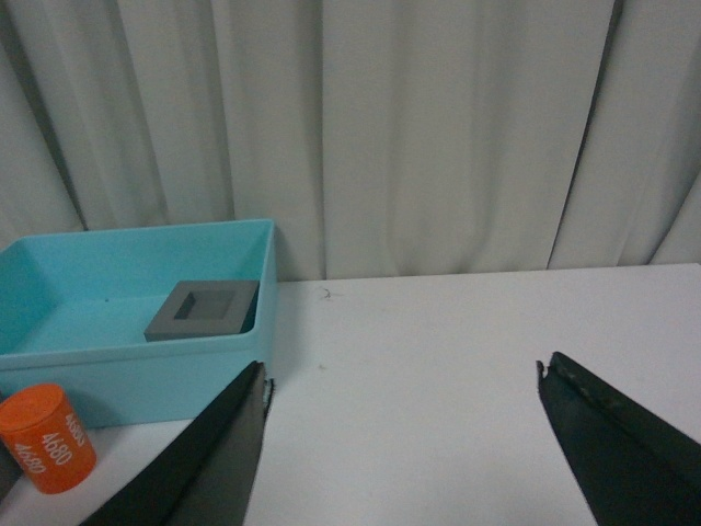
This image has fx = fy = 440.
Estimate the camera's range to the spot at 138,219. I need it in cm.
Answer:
Approx. 55.9 cm
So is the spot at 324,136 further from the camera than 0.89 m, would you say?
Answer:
No
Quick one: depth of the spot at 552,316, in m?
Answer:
Approx. 0.538 m
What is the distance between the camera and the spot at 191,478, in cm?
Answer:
Approx. 6.9 cm
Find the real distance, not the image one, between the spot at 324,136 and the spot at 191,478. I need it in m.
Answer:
Approx. 0.461 m
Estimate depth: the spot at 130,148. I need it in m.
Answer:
Approx. 0.512 m
